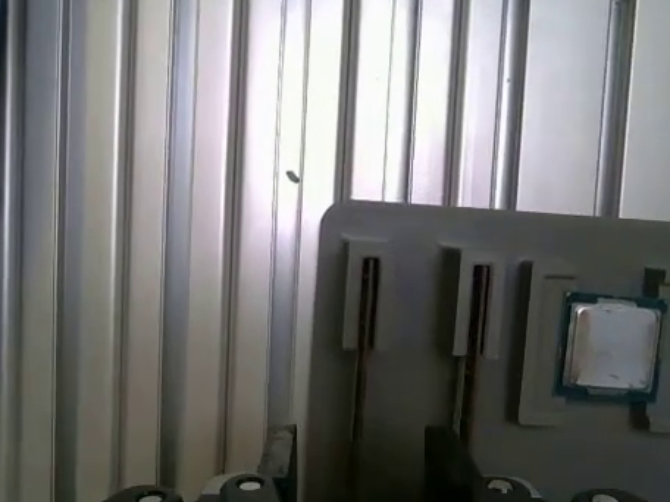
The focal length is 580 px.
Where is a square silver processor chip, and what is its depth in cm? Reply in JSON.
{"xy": [610, 354], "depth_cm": 19.9}
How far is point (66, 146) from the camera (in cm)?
20.8
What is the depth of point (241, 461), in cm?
21.7
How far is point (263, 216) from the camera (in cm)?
21.2
